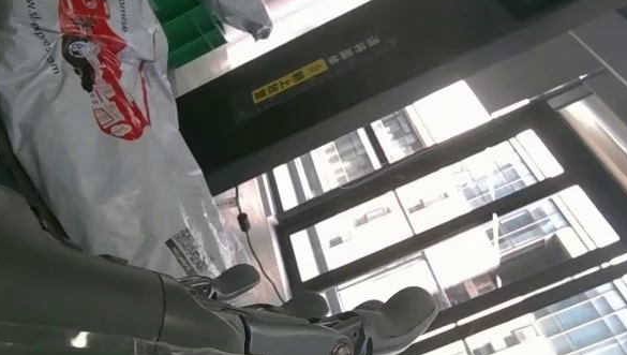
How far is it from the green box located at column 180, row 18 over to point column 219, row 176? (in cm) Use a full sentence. The distance of the green box located at column 180, row 18 from point column 219, row 176 is about 32.3 cm.
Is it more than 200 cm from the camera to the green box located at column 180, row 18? Nope.
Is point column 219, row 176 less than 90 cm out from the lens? Yep.
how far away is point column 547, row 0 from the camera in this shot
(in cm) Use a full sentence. The distance from the camera to point column 547, row 0 is 45.5 cm.
